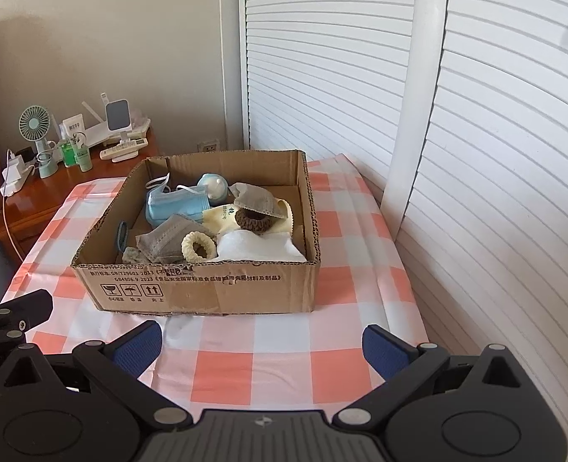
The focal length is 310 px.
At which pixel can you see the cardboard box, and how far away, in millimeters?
(207, 286), 287 millimeters

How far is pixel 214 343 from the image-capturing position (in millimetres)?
297

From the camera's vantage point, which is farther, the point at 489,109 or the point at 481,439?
the point at 489,109

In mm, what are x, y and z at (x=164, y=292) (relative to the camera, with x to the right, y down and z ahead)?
(-118, 60, 291)

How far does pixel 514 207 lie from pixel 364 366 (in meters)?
0.23

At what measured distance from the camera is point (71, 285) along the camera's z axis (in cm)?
34.3

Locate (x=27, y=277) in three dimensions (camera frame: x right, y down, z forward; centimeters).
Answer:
(-37.5, 6.1, 34.1)

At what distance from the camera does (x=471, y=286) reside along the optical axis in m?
0.35

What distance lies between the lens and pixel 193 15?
2.675 ft

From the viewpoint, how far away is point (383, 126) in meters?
0.49

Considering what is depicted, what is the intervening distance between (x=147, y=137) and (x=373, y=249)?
2.479 ft

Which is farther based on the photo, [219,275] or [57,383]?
[219,275]

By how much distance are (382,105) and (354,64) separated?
10.2 cm

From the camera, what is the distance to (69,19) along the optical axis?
62.3 cm

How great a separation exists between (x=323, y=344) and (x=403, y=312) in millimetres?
101

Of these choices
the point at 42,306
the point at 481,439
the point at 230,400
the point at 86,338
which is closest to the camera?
the point at 481,439

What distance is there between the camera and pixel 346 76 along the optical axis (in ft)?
1.74

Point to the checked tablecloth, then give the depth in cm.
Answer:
[232, 367], 27.7 cm

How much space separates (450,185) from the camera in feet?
1.17
